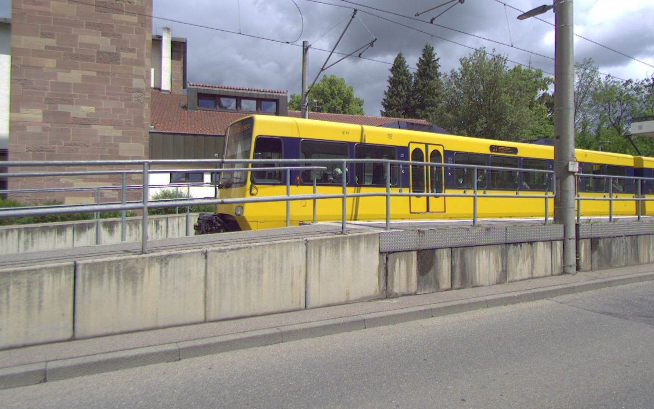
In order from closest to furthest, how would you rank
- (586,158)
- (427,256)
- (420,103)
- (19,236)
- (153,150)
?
(427,256) < (19,236) < (586,158) < (153,150) < (420,103)

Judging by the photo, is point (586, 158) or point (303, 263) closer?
point (303, 263)

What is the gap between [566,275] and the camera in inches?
303

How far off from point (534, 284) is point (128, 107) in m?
17.8

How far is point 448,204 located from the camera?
14.1 m

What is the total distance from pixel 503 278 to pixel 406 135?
691cm

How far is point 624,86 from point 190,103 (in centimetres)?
5448

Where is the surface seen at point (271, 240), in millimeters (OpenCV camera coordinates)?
(-646, 396, 5189)

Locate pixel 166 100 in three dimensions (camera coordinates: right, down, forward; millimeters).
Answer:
(-11188, -6975, 30824)

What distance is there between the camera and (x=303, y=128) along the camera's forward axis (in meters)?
11.4

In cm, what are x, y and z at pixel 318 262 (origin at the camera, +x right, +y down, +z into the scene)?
(-10, 67, 541)

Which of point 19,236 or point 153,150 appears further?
point 153,150

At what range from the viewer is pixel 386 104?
1907 inches

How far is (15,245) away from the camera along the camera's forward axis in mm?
11161

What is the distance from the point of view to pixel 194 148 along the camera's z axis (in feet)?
76.0

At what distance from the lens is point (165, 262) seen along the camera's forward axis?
4465mm

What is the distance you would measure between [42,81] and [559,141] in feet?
63.3

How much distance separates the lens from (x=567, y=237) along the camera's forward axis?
25.9ft

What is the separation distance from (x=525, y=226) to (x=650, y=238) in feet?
13.8

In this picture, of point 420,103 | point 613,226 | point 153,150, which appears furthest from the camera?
point 420,103

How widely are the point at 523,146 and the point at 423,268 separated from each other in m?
11.8

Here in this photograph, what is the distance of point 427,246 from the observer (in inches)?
247
